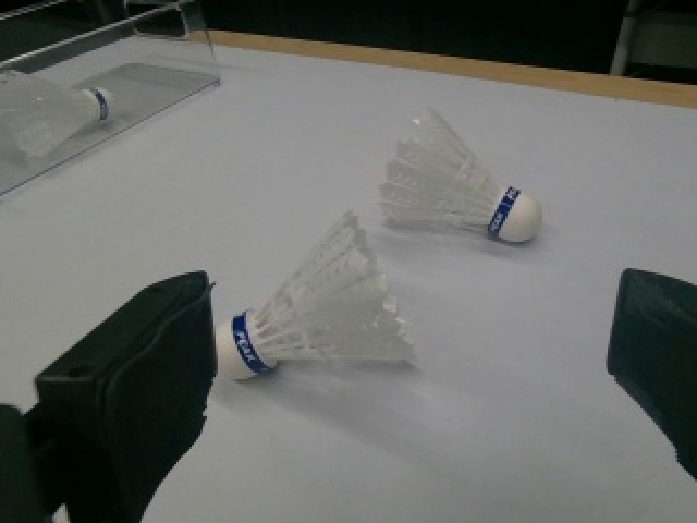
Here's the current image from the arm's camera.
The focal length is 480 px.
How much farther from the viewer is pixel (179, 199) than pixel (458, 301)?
0.095 meters
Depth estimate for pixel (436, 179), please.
0.232 meters
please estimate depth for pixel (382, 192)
0.239 meters
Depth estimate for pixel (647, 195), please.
0.264 meters
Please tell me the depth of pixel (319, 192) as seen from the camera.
0.302 meters
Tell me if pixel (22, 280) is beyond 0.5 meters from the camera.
no
